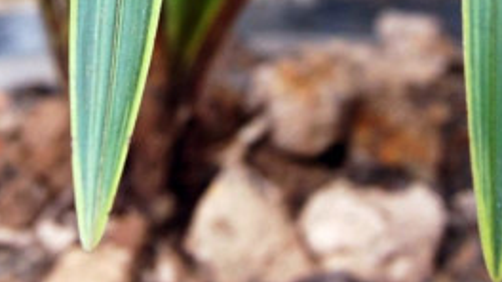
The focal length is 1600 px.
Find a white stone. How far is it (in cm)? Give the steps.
Pixel: (375, 233)
Endpoints: (299, 221), (440, 241)
Size in the image = √((440 - 299)² + (241 - 221)²) = 142 px
Real size ≈ 5.5 cm
Distance = focal length · real size / size in the image = 1600 · 5.5 / 142 = 62.0 cm
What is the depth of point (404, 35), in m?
0.759
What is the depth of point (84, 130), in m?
0.454
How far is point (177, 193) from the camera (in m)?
0.662
